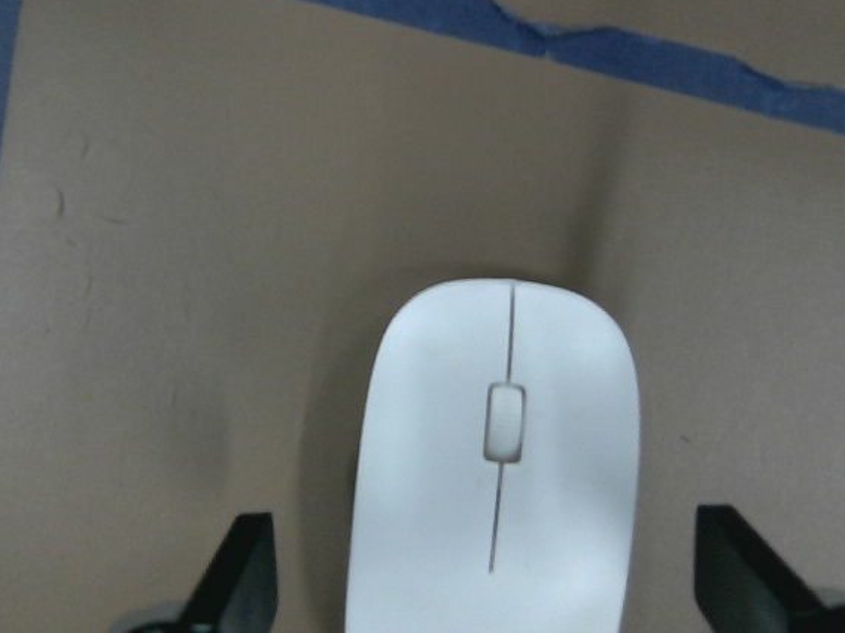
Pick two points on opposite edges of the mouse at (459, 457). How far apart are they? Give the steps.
Physical size ≈ 6.0 cm
Opposite edges: (359, 452), (636, 466)
Apparent size = √((636 − 359)² + (466 − 452)²) = 277 px
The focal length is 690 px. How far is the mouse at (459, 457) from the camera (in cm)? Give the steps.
Depth = focal length × physical size ÷ apparent size = 690 × 6.0 ÷ 277 = 14.9 cm
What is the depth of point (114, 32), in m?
0.149
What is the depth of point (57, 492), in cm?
16.6
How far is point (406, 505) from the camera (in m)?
0.148
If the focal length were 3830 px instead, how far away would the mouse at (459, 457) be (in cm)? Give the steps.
Depth = focal length × physical size ÷ apparent size = 3830 × 6.0 ÷ 277 = 83.0 cm
